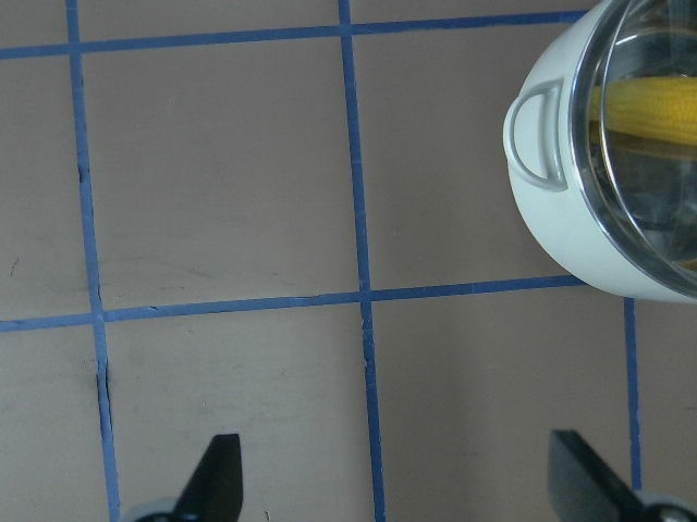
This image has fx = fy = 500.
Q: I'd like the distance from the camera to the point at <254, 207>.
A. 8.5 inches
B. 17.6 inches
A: B
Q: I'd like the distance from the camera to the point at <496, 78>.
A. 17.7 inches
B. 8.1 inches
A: A
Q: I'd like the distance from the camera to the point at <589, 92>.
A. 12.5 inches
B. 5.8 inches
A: A
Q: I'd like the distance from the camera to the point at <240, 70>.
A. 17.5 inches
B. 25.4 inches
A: A
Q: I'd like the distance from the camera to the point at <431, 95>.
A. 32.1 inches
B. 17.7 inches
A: B
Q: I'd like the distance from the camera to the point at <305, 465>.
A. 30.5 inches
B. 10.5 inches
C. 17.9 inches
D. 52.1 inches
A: C
